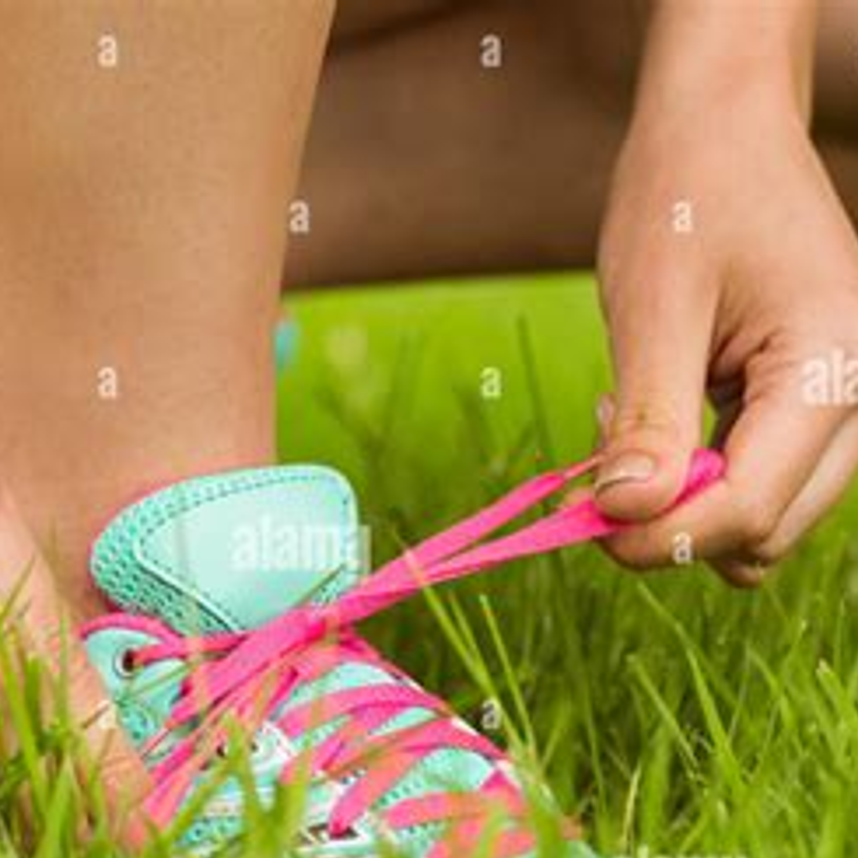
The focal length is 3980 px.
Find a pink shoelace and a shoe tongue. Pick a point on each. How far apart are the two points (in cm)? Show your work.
Pink shoelace: at (334, 639), depth ~ 104.1 cm
Shoe tongue: at (232, 548), depth ~ 102.6 cm
Difference across the image ~ 3.5 cm
Depth difference = 104.1 - 102.6 = 1.5 cm
Straight-line distance = sqrt(difference across the image**2 + depth difference**2) = sqrt(3.5**2 + 1.5**2) = 3.8 cm
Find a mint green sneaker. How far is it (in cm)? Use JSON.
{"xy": [323, 691], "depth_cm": 102.7}
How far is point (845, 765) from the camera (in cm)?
102.1
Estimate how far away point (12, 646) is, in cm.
97.7
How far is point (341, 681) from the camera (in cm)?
103.5
